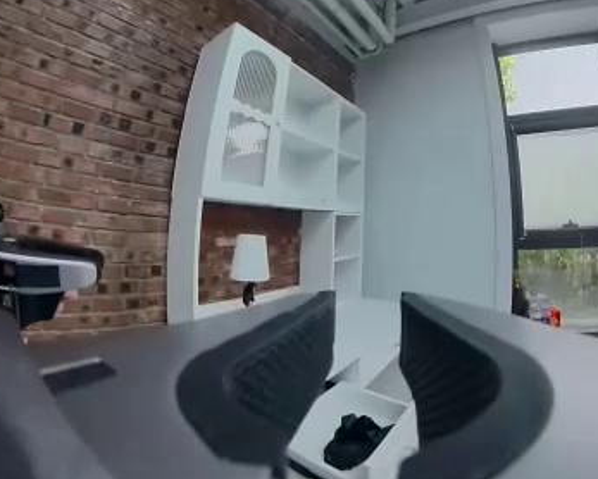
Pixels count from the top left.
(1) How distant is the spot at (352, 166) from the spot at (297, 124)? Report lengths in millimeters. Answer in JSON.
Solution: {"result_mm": 441}
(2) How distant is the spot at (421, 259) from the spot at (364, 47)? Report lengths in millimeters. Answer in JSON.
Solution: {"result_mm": 1646}
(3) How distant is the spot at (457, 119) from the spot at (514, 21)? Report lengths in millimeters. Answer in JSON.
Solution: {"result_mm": 912}
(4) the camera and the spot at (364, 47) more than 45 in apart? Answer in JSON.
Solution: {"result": true}
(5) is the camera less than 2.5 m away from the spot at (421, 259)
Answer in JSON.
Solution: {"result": true}
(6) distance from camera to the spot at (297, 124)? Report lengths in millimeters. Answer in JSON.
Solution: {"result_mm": 1411}
